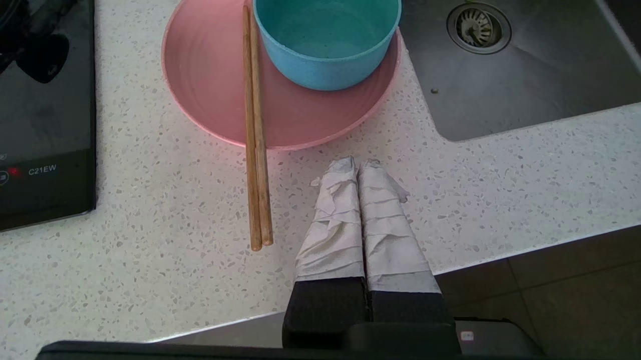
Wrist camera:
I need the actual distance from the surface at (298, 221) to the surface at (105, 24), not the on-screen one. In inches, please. 11.2in
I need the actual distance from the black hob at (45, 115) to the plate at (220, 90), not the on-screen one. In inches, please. 6.3in
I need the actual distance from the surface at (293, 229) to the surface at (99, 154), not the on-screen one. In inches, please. 7.1in
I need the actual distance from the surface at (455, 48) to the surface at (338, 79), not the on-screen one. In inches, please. 5.6in
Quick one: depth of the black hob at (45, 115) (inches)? 11.2in
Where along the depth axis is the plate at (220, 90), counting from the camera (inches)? 10.8in
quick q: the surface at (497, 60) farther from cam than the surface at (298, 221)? yes
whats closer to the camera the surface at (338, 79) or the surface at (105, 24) the surface at (338, 79)
